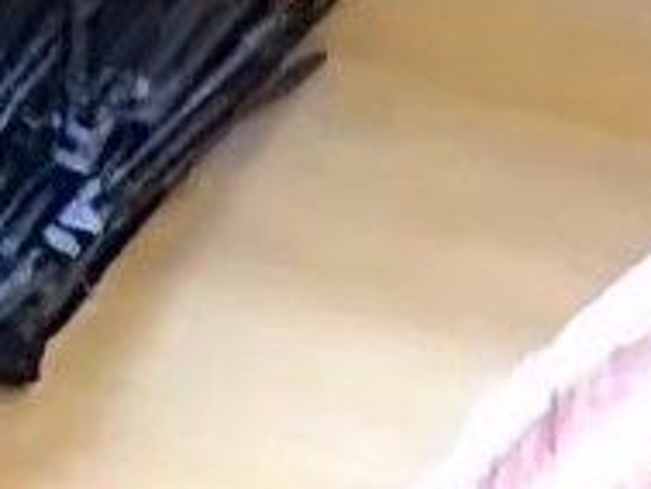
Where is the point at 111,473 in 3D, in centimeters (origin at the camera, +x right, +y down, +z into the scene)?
(-4.3, 4.6, 42.6)

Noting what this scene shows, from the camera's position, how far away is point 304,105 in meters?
0.54

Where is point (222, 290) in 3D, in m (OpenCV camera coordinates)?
(-0.024, 0.011, 0.481)

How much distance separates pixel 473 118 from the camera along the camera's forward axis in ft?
1.75

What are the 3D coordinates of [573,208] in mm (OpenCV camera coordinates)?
(61, -9, 504)

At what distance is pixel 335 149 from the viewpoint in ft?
1.75

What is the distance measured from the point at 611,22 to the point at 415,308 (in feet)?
0.62

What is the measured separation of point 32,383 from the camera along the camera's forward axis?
0.43 meters

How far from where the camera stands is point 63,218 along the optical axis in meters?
0.44

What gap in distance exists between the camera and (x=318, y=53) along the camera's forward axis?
0.54 meters

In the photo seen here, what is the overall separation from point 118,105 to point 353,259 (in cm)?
6.4

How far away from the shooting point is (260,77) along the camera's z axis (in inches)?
20.24

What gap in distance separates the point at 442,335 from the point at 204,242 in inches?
2.86

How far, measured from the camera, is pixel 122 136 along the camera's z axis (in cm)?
46.3

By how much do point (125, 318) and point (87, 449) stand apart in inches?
2.37

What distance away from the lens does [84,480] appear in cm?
42.0
